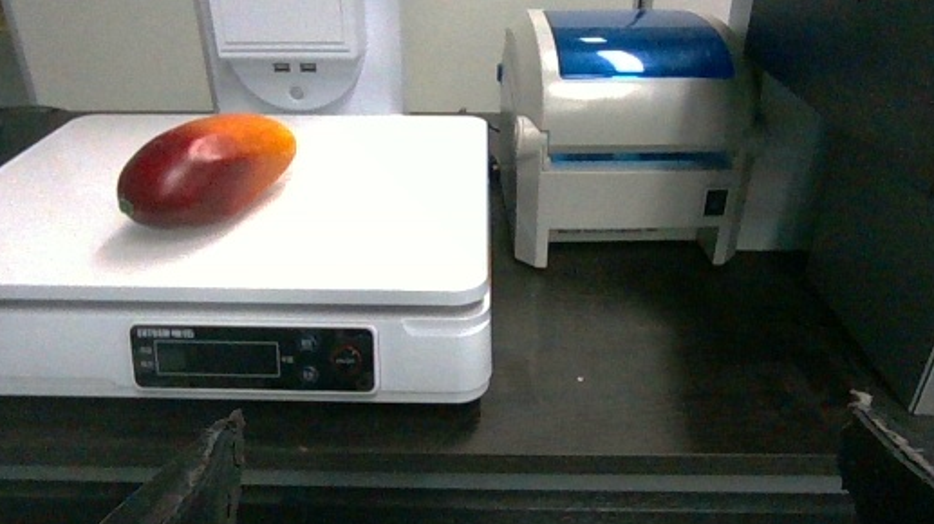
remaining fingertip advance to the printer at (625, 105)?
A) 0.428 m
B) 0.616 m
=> A
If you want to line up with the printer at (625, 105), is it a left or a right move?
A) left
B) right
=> B
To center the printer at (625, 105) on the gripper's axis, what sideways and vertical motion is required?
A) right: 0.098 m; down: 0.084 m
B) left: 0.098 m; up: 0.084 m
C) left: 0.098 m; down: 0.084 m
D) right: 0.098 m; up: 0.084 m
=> A
